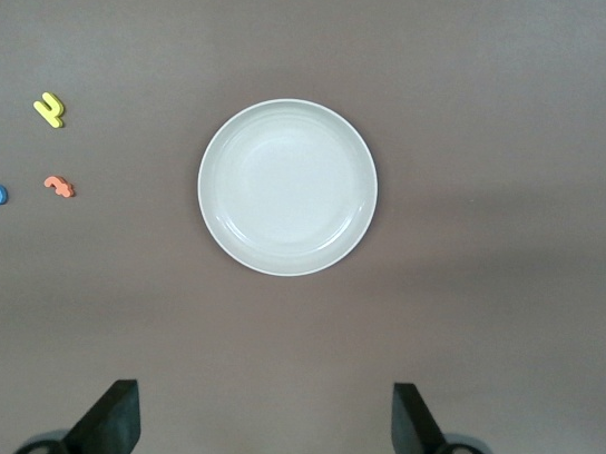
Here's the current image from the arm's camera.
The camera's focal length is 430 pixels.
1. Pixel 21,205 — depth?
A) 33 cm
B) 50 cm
B) 50 cm
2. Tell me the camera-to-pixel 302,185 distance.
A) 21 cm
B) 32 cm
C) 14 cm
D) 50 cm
D) 50 cm
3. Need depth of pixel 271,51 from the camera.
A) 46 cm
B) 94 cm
A) 46 cm
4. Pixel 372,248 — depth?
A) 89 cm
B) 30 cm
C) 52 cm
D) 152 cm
C) 52 cm
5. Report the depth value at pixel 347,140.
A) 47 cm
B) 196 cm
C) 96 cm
A) 47 cm
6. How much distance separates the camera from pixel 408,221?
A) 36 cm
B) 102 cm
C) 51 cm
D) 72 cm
C) 51 cm
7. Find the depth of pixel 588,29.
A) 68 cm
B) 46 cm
B) 46 cm
